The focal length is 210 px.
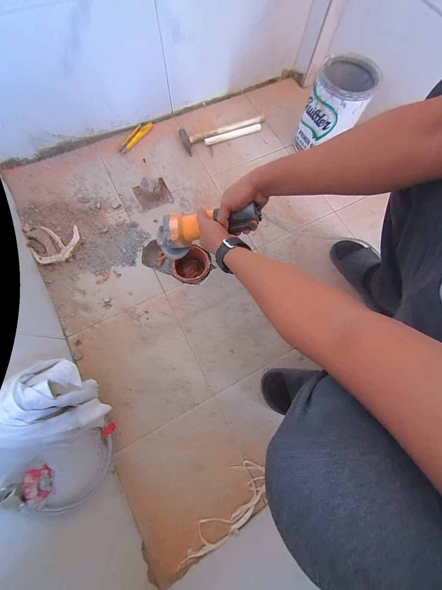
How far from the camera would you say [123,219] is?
2.174ft

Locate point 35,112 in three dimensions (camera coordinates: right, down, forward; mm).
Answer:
(-557, -548, 636)

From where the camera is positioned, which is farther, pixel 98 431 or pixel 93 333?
pixel 93 333

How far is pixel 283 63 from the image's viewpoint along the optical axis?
82.1 centimetres

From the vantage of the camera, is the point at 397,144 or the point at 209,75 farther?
the point at 209,75

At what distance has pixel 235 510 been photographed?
1.516ft

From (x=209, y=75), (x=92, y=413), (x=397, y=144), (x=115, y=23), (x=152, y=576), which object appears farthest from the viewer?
(x=209, y=75)

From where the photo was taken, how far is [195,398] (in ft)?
1.703

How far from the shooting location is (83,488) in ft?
1.170

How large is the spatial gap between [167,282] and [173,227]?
177mm

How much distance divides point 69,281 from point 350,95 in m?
0.906

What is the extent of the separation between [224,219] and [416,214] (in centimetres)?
32.6

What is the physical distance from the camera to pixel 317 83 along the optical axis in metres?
0.584

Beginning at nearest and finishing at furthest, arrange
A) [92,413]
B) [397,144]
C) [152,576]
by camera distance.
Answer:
[397,144], [92,413], [152,576]

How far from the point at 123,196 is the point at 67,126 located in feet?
0.978

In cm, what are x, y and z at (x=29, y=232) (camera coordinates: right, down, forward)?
(-56.0, -18.3, 61.8)

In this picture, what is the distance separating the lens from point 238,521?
45.2 cm

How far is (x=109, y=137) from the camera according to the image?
770 millimetres

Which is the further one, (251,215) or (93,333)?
(93,333)

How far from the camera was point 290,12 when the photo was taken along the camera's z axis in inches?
26.93

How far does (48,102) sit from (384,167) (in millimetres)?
917

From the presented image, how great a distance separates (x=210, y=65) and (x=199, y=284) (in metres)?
0.803

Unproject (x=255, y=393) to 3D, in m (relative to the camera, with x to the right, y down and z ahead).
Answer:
(0.085, 0.243, 0.526)
